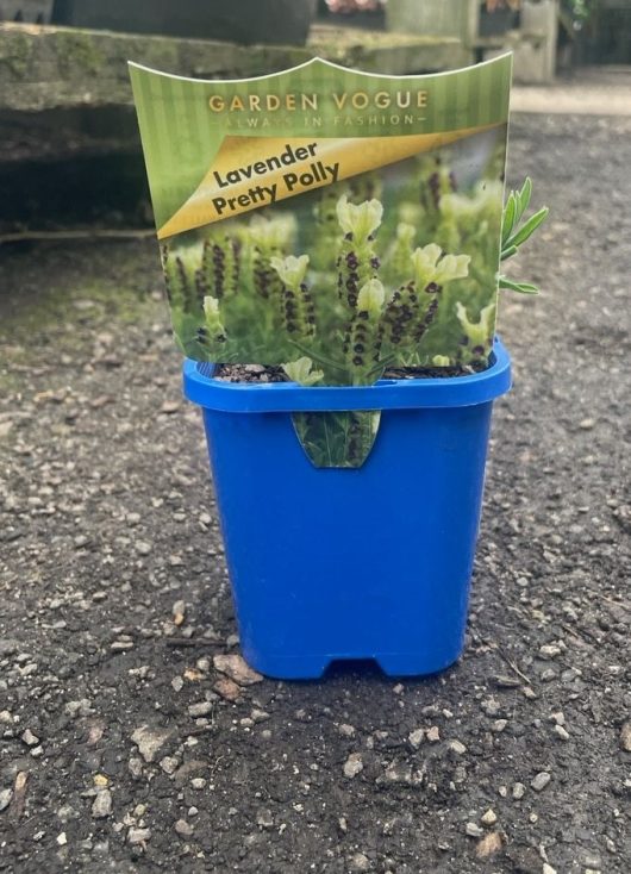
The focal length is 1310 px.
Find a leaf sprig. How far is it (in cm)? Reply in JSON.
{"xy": [518, 232], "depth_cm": 47.1}
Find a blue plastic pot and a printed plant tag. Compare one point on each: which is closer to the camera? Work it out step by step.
Blue plastic pot: at (351, 519), depth ≈ 47.2 cm
Printed plant tag: at (330, 223), depth ≈ 42.4 cm
Compare the depths: 42.4 < 47.2
Closer to the camera: printed plant tag
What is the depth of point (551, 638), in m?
0.529
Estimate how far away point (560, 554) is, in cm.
58.4
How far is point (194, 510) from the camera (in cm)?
62.4
